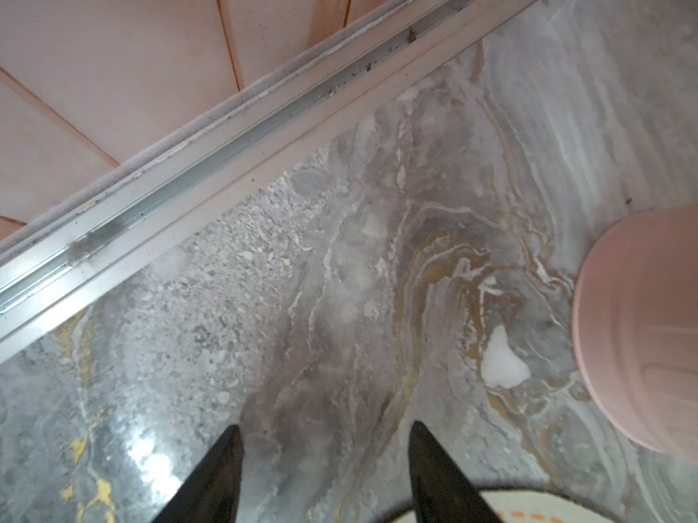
What's the 3D distance the surface at (359, 358) to the surface at (173, 182)? Tell me briefly.

Approximately 3.6 in.

Quick one: depth of the surface at (359, 358)? Tell me briefly.

Roughly 4.2 in from the viewpoint.

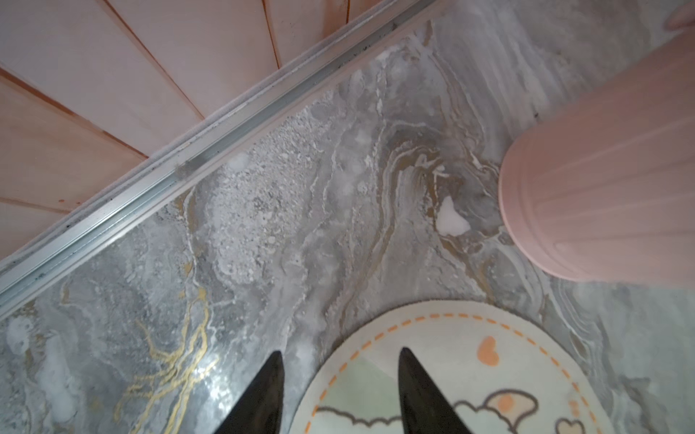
What's the 3D distance the surface at (472, 48) to the surface at (58, 150)? Tell me briefly.

Approximately 9.4 in.

Quick one: depth of the surface at (563, 353)? Tell me briefly.

Roughly 5.2 in from the viewpoint.

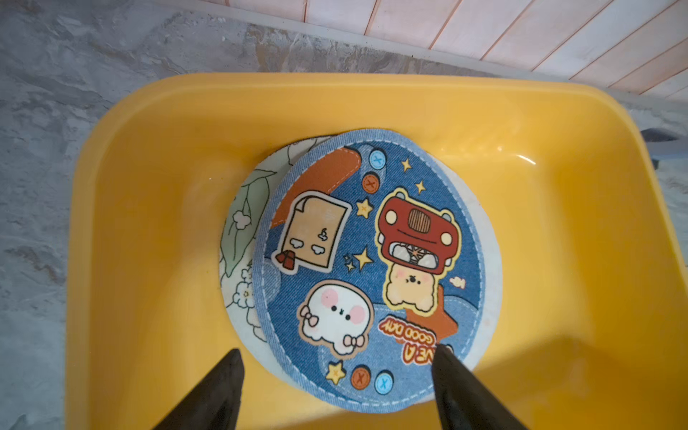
What's the 3D distance the surface at (434, 189) to the surface at (261, 127)? Tell me briefly.

Approximately 5.2 in.

Quick one: depth of the surface at (281, 181)? Tell me briefly.

Roughly 6.4 in from the viewpoint.

